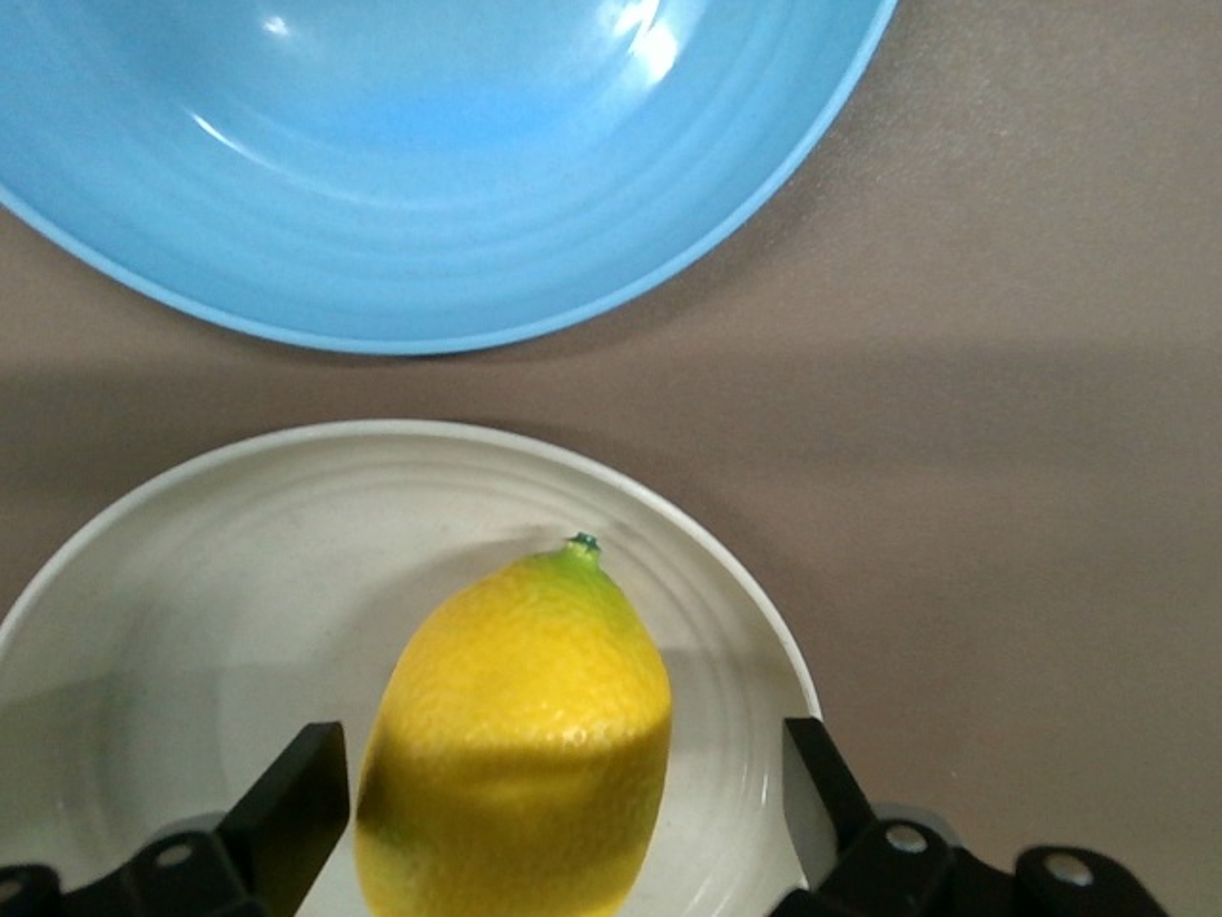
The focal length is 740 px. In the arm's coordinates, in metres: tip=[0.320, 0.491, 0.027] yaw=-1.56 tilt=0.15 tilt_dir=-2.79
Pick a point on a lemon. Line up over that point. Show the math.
Lemon: pixel (520, 757)
Going straight down, the gripper lands at: (567, 730)
Error right in the image: about -0.008 m
Error up in the image: about 0.017 m (measured in the arm's xy plane; from this camera angle, the point appears below the landing spot)
Image right, in the arm's axes = (cos(yaw), sin(yaw)) = (cos(-1.56), sin(-1.56)) = (0.011, -1.000)
Image up, in the arm's axes = (-sin(yaw), cos(yaw)) = (1.000, 0.011)
Move = error right * image right + error up * image up = -0.008 * (0.011, -1.000) + 0.017 * (1.000, 0.011) = (0.017, 0.008) m
New position = tip + move = (0.320, 0.491) + (0.017, 0.008) = (0.337, 0.499) m
Length of the move = sqrt(0.017^2 + 0.008^2) = 0.019 m
Already lined up (within 0.02 m)? 0.019 < 0.02, so yes
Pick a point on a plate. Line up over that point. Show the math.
Plate: pixel (228, 556)
Going straight down, the gripper lands at: (567, 730)
Error right in the image: about -0.075 m
Error up in the image: about 0.038 m
Image right, in the arm's axes = (cos(yaw), sin(yaw)) = (cos(-1.56), sin(-1.56)) = (0.011, -1.000)
Image up, in the arm's axes = (-sin(yaw), cos(yaw)) = (1.000, 0.011)
Move = error right * image right + error up * image up = -0.075 * (0.011, -1.000) + 0.038 * (1.000, 0.011) = (0.037, 0.075) m
New position = tip + move = (0.320, 0.491) + (0.037, 0.075) = (0.357, 0.566) m
Length of the move = sqrt(0.037^2 + 0.075^2) = 0.084 m
Already lined up (within 0.02 m)? 0.084 >= 0.02, so no
